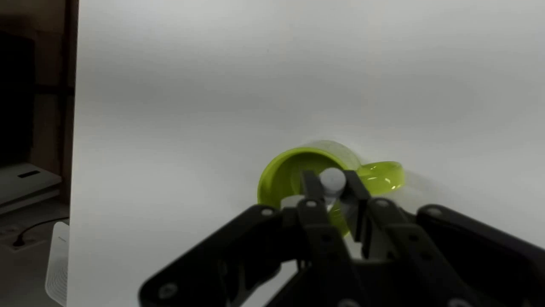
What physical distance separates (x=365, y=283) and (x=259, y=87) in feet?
0.971

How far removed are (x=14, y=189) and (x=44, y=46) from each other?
0.742m

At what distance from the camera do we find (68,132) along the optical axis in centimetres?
165.2

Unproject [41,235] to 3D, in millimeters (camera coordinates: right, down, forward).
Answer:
(-1115, 383, 1495)

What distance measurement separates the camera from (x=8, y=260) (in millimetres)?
1327

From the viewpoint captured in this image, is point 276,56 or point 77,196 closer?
point 276,56

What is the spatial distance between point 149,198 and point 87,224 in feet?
0.424

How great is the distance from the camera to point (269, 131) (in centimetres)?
36.1

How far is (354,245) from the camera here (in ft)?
1.115

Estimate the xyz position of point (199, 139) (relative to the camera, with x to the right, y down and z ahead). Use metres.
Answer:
(-0.094, -0.020, 0.393)

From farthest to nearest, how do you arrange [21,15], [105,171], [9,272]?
[21,15], [9,272], [105,171]

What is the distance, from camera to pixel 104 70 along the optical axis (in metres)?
0.427

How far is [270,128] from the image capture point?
0.360 metres

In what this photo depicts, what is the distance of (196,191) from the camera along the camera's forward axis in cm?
40.5

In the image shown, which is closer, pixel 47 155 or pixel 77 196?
pixel 77 196

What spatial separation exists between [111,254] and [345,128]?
1.270 ft

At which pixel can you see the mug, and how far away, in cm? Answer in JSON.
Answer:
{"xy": [273, 172], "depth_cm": 27.0}

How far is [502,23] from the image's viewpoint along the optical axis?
0.278 m
